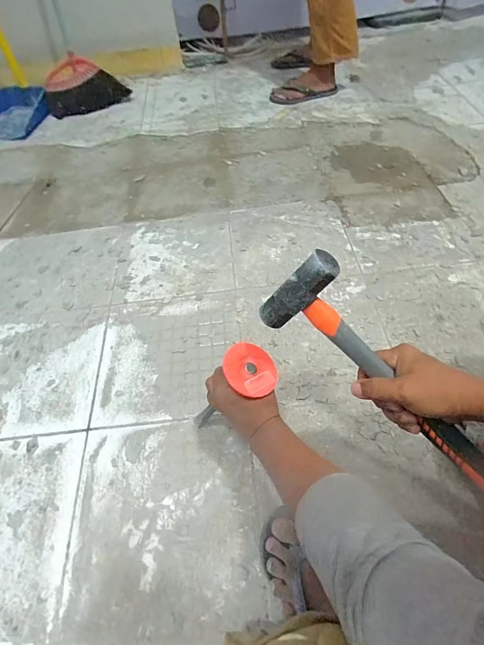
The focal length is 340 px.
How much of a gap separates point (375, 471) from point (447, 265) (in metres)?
0.52

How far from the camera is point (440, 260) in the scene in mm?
820

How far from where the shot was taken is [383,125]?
4.019 feet

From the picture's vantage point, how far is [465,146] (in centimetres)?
111.0

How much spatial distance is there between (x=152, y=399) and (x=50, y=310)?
1.216 feet

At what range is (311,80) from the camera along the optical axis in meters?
1.34

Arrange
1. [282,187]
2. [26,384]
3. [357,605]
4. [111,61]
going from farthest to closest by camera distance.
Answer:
[111,61] → [282,187] → [26,384] → [357,605]

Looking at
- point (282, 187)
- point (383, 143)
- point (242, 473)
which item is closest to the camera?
point (242, 473)

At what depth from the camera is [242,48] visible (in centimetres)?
168.4

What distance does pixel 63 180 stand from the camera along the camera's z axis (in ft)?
3.72

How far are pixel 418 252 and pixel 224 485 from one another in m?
0.69

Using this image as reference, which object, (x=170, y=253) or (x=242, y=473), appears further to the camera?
(x=170, y=253)

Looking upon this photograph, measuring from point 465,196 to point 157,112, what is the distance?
45.16 inches

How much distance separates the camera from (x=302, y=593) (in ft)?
1.49

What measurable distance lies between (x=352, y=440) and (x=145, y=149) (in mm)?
1157

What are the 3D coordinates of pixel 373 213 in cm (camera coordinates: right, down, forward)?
(36.5, -30.1, 95.1)

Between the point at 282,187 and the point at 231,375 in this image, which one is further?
the point at 282,187

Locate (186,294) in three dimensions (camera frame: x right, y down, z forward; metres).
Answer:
(-0.134, -0.068, 0.821)

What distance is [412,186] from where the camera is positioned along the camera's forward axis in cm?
101.2

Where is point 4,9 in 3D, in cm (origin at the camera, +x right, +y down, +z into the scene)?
(-80.9, -106.6, 117.1)

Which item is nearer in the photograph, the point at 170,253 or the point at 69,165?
the point at 170,253

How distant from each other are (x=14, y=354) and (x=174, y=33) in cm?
160.2

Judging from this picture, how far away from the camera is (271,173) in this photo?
1.09m
